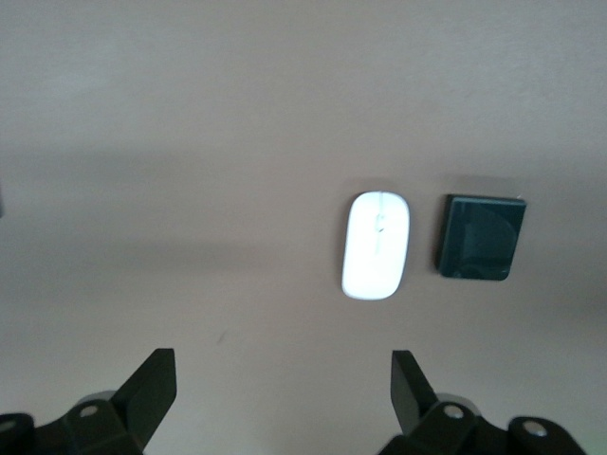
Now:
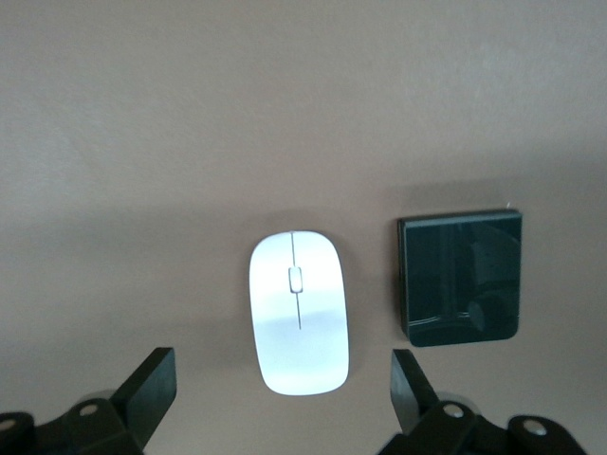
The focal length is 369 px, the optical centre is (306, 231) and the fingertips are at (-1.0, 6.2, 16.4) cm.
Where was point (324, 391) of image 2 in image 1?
[378, 298]
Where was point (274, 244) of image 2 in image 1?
[369, 198]
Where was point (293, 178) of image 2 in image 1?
[388, 157]
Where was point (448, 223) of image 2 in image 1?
[480, 202]
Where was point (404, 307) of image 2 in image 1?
[440, 252]
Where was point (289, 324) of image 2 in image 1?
[369, 250]
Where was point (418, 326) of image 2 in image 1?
[447, 265]
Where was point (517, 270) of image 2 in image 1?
[514, 241]
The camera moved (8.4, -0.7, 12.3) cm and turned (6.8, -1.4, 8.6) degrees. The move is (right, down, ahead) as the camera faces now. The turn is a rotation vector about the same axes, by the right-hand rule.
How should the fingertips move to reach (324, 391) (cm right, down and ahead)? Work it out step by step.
Match in image 1: (378, 298)
Lens distortion: small
With the camera's turn undone = (378, 298) rotated by (-6.8, 1.4, -8.6) degrees = (402, 332)
Disparity in x = 402 - 324 = 78 px
Pixels from centre = 402 - 306 = 96 px
Depth = (focal length * move right - pixels from centre * move ahead) / disparity = (369 * 8.4 - 96 * 12.3) / 78 = (3099.6 - 1180.8) / 78 = 1918.8 / 78 = 24.6 cm
Right of the camera = (x - centre x) * depth / focal length = (324 - 306) * 24.6 / 369 = 1.2 cm
Down from the camera = (y - centre y) * depth / focal length = (391 - 231) * 24.6 / 369 = 10.7 cm
From the fingertips = (right, down, depth) - fingertips = (1.2, 10.7, 24.6) - (-1.0, 6.2, 16.4) = (2.2, 4.5, 8.2) cm
Between the fingers? no
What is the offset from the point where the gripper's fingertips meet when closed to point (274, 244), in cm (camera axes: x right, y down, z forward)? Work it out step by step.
Match in image 1: (369, 198)
Lens distortion: small
With the camera's turn undone = (369, 198) rotated by (-6.8, 1.4, -8.6) degrees = (376, 232)
Disparity in x = 376 - 274 = 102 px
Pixels from centre = 376 - 306 = 70 px
Depth = (focal length * move right - pixels from centre * move ahead) / disparity = (369 * 8.4 - 70 * 12.3) / 102 = (3099.6 - 861) / 102 = 2238.6 / 102 = 21.9 cm
Right of the camera = (x - centre x) * depth / focal length = (274 - 306) * 21.9 / 369 = -1.9 cm
Down from the camera = (y - centre y) * depth / focal length = (244 - 231) * 21.9 / 369 = 0.8 cm
From the fingertips = (right, down, depth) - fingertips = (-1.9, 0.8, 21.9) - (-1.0, 6.2, 16.4) = (-0.9, -5.4, 5.5) cm
Between the fingers? no
